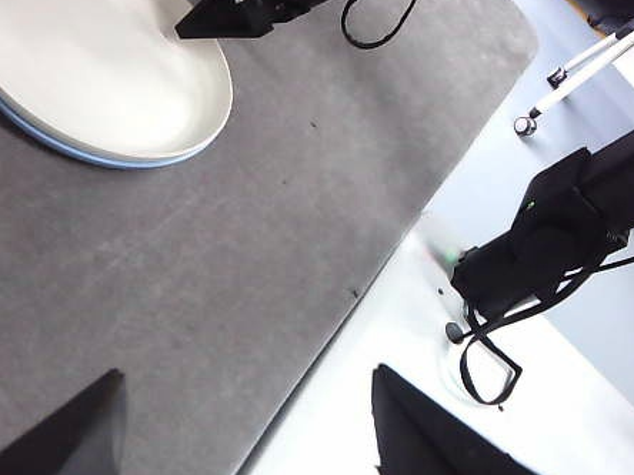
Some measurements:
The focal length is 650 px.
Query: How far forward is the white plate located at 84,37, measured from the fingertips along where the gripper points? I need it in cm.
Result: That'd be 40.2 cm.
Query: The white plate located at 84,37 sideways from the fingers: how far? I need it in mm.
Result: Close to 125 mm to the left.
